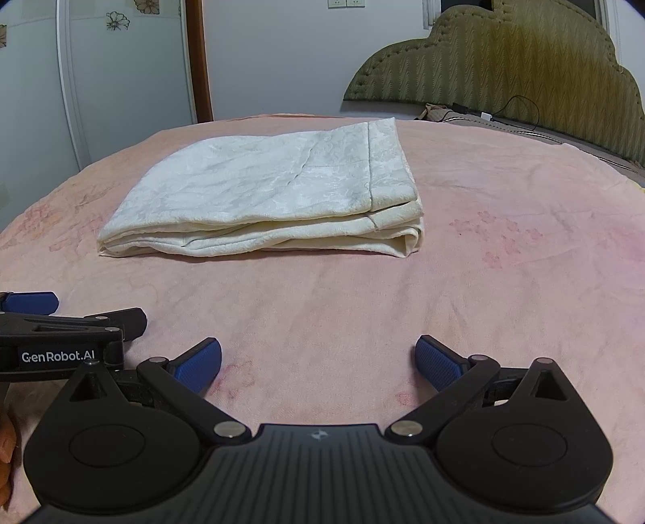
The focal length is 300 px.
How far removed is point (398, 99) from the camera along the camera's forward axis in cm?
124.2

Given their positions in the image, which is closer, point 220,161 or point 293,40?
point 220,161

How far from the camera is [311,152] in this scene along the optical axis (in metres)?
0.295

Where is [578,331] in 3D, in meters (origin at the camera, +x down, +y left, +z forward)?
(0.034, -0.152, 0.129)

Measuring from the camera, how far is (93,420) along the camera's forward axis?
0.155ft

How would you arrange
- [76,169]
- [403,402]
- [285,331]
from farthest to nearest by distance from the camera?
1. [76,169]
2. [285,331]
3. [403,402]

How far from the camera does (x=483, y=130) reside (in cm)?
57.2

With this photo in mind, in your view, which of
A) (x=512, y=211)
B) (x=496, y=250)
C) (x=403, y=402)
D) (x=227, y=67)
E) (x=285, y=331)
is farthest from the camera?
(x=227, y=67)

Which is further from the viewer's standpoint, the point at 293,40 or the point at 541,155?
the point at 293,40

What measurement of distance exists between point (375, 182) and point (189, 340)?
0.527 feet

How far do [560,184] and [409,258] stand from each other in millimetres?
369

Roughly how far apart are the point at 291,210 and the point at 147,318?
0.114 metres

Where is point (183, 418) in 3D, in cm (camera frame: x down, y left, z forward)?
(3.5, 3.4, 6.0)

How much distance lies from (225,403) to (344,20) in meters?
1.612

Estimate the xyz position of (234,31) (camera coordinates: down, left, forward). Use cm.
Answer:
(-129.9, 48.1, 115.5)

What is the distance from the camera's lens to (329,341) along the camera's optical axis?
141 mm

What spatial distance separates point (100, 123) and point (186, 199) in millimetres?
998

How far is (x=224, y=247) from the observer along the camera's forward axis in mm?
193

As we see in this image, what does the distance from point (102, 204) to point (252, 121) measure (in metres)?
0.413

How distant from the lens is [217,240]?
0.639 ft

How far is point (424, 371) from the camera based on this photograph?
0.116m

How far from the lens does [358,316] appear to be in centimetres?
15.4

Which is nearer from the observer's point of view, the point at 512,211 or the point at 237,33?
the point at 512,211
